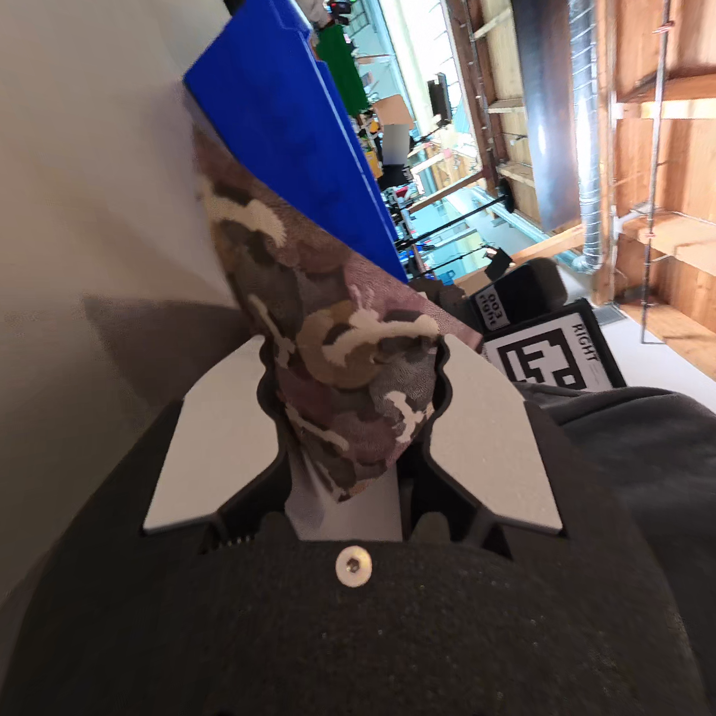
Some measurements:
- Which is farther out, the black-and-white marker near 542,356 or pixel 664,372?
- pixel 664,372
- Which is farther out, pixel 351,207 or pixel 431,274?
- pixel 431,274
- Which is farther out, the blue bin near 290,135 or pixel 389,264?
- pixel 389,264
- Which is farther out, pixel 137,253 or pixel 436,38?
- pixel 436,38
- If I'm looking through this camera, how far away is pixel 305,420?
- 0.16 m
